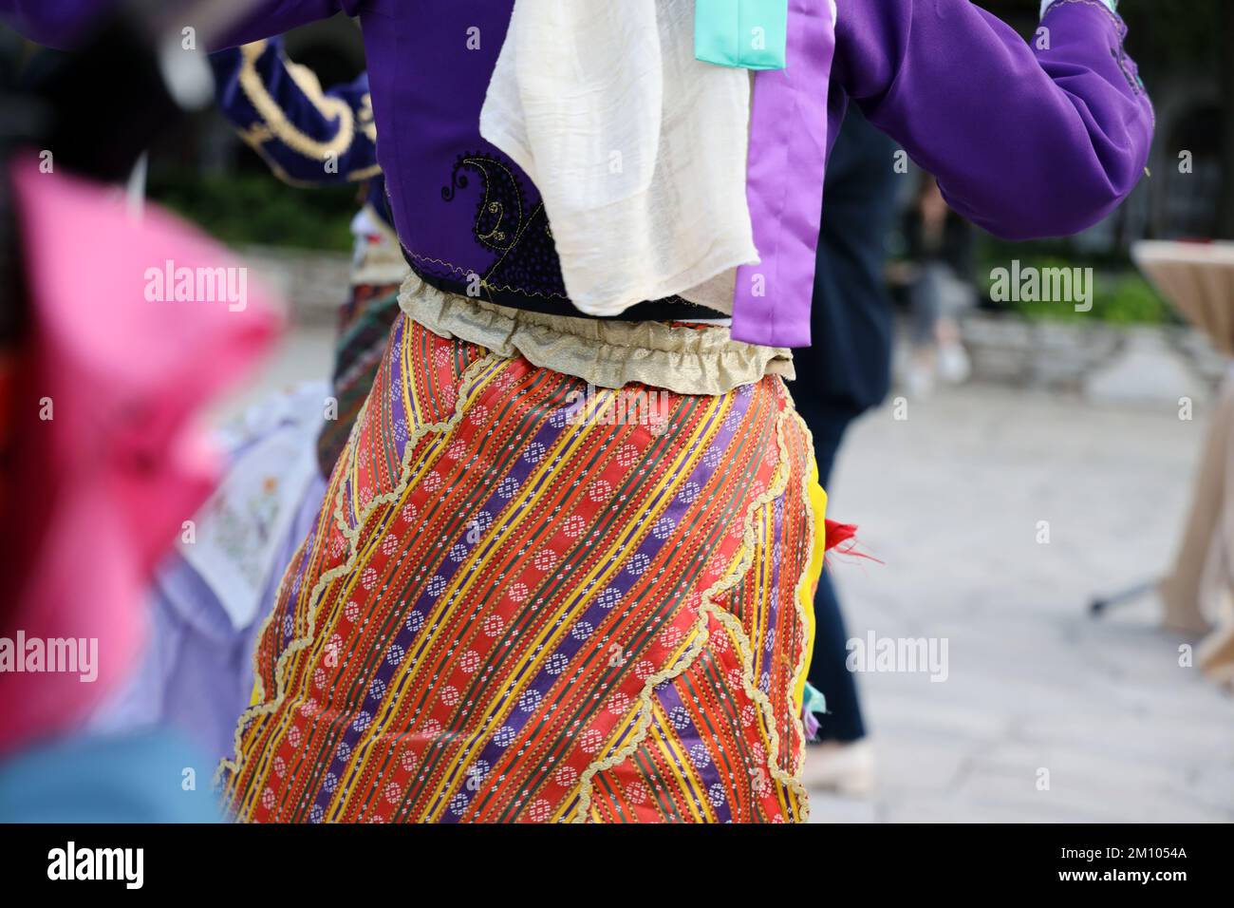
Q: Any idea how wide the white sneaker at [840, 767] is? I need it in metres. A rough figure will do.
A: 0.1 m.
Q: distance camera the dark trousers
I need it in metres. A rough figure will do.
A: 4.4 m.
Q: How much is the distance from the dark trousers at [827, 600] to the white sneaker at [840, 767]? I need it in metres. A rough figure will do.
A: 0.6 m.
